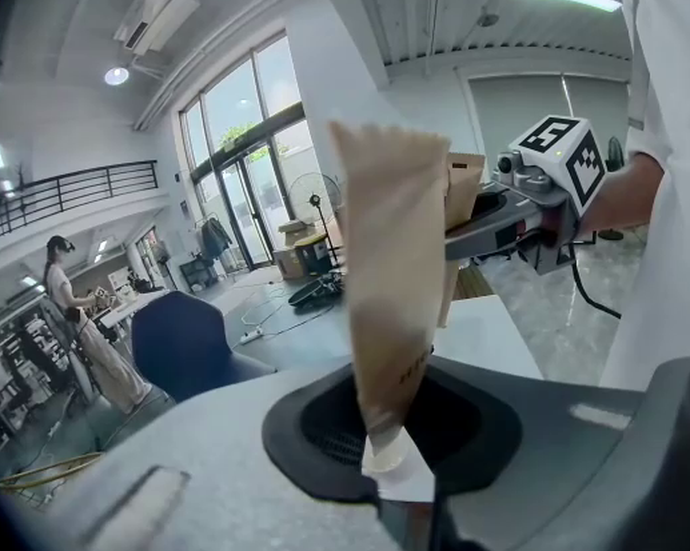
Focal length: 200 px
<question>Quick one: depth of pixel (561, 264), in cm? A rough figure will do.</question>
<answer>15 cm</answer>
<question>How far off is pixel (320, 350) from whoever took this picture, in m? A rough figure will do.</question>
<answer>1.51 m</answer>
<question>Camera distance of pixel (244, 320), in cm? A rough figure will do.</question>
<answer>234 cm</answer>
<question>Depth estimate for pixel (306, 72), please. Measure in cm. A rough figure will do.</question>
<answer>224 cm</answer>
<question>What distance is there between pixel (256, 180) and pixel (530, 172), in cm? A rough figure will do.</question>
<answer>434 cm</answer>
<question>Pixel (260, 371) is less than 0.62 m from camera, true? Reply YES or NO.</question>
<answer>NO</answer>
